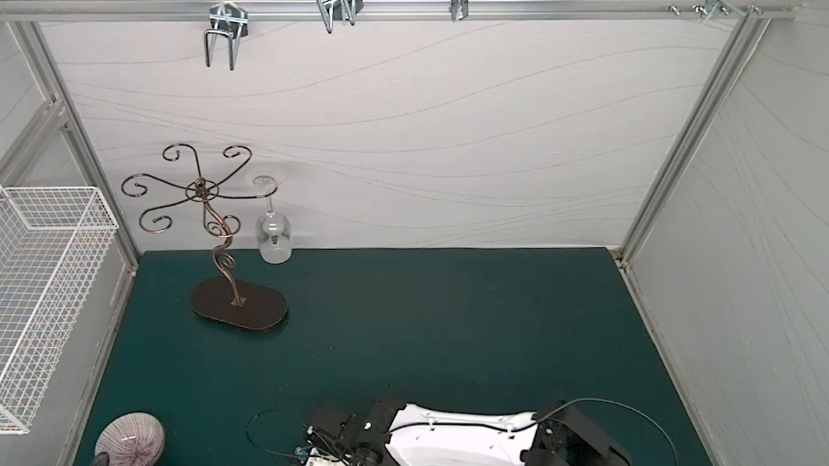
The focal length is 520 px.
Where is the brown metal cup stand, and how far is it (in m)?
(249, 303), 1.122 m
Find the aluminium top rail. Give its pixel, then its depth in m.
(2, 5), 0.783 m
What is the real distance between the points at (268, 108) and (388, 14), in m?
0.293
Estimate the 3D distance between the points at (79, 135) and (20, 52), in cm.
16.5
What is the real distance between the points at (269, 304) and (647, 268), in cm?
89.0
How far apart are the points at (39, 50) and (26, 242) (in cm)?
33.9
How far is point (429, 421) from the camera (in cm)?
60.6
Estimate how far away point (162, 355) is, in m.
1.053
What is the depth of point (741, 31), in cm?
86.8
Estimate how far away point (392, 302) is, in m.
1.165
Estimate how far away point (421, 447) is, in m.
0.593
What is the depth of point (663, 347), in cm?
113.6
